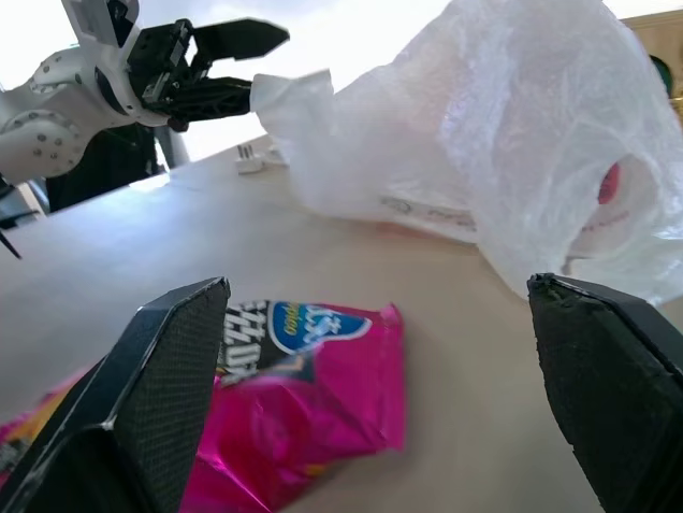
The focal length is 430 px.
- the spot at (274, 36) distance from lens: 13.0 inches
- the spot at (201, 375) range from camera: 3.2 inches
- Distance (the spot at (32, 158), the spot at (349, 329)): 11.4 inches
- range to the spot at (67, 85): 12.3 inches
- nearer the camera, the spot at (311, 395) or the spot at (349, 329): the spot at (311, 395)
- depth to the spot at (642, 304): 2.8 inches
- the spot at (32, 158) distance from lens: 12.5 inches
